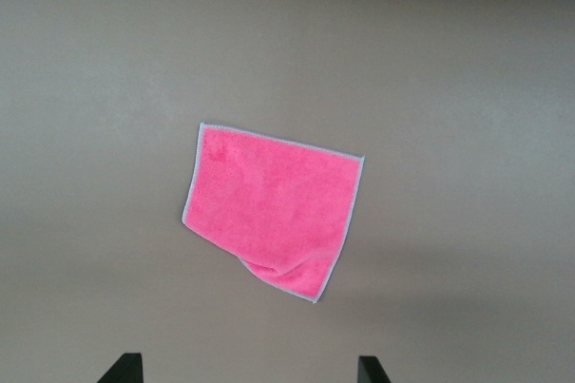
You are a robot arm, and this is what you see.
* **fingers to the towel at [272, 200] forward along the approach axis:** 15.4 inches.
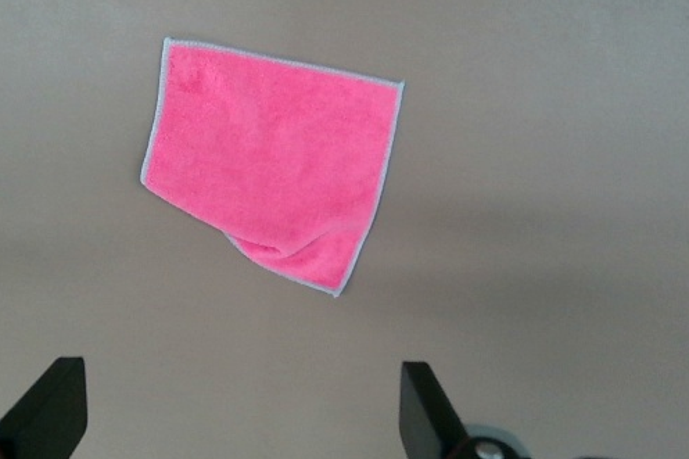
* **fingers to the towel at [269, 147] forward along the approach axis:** 15.4 inches.
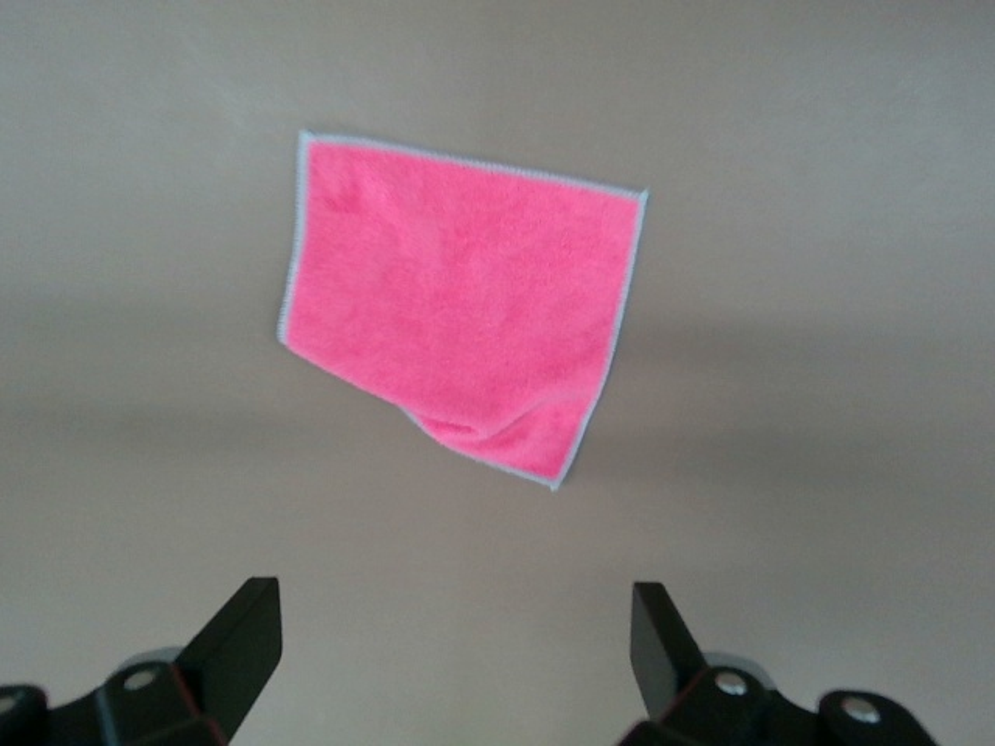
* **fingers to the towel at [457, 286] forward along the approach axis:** 11.2 inches.
